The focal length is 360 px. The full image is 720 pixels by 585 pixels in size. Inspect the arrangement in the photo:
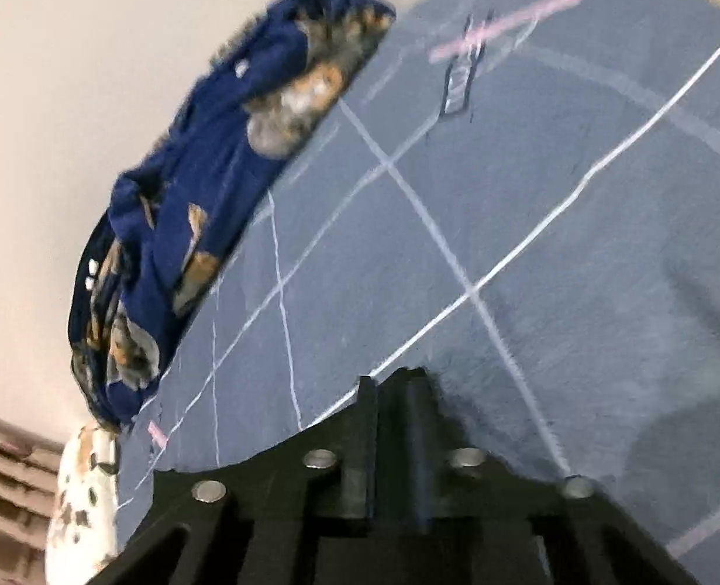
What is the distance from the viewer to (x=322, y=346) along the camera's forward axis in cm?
20.6

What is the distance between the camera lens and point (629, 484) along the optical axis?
0.07m

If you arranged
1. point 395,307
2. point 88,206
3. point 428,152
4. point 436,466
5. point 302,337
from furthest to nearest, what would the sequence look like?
point 88,206 > point 302,337 > point 428,152 > point 395,307 > point 436,466

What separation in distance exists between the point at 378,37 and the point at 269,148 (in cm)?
18.6

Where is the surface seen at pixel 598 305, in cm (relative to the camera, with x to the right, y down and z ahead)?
(7.8, 0.4, 10.0)

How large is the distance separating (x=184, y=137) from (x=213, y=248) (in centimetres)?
14.7

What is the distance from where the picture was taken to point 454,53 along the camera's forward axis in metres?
0.22

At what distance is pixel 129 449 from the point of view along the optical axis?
1.875ft

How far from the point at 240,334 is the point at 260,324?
1.55 inches

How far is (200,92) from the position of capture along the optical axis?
1.252 ft

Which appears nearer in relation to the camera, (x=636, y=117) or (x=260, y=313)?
(x=636, y=117)

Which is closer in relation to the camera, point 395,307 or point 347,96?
point 395,307

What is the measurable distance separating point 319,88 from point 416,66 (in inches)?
5.34

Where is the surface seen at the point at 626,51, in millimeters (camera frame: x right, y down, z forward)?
(131, -123, 113)

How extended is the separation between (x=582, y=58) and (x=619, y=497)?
19.9 cm

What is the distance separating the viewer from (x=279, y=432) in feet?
0.69

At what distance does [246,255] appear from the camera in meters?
0.36

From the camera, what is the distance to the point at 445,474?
70 mm

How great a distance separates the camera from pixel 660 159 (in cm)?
9.3

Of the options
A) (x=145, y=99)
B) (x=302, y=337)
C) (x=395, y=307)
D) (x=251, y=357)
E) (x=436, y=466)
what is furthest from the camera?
(x=145, y=99)

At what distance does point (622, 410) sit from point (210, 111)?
0.46 metres

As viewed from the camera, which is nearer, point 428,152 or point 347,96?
point 428,152

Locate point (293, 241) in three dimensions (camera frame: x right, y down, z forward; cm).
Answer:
(-5.4, -4.1, 28.9)
